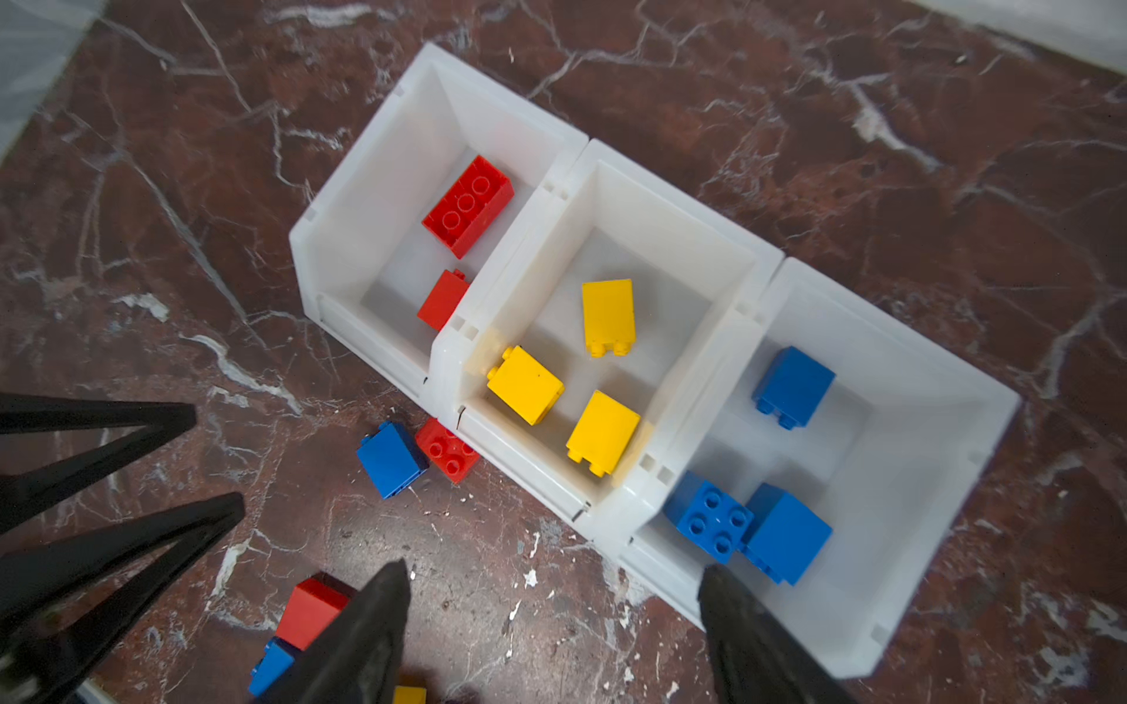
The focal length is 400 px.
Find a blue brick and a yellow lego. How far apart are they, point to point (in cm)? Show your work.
Blue brick: pixel (796, 382), depth ≈ 25.1 cm
Yellow lego: pixel (522, 382), depth ≈ 25.3 cm
Gap across the image ≈ 17.3 cm
Depth gap = 25.3 - 25.1 = 0.2 cm
Total distance = √(gap across the image² + depth gap²) = √(17.3² + 0.2²) = 17.3 cm
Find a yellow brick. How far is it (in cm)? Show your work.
Pixel: (608, 421)
Edges: (588, 460), (619, 403)
Size in pixels = √((619 - 588)² + (460 - 403)²) = 65 px
True size ≈ 3.8 cm
Distance = focal length · true size / size in pixels = 400 · 3.8 / 65 = 23.4 cm
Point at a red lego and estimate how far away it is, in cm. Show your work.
Pixel: (479, 194)
Edges: (441, 241), (499, 171)
Size in pixels = √((499 - 441)² + (241 - 171)²) = 91 px
True size ≈ 6.4 cm
Distance = focal length · true size / size in pixels = 400 · 6.4 / 91 = 28.1 cm
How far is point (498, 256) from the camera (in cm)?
22.0
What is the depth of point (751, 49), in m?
0.309
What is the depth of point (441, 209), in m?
0.288
